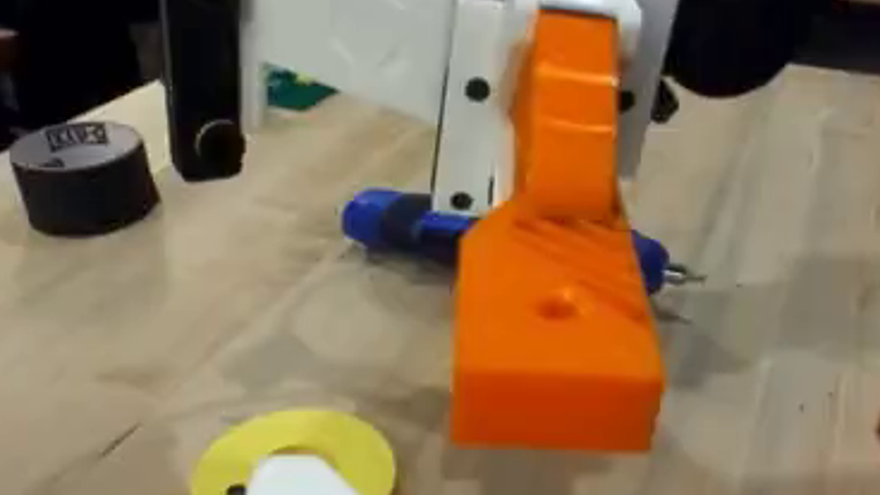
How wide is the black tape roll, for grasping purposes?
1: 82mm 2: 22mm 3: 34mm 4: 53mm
1
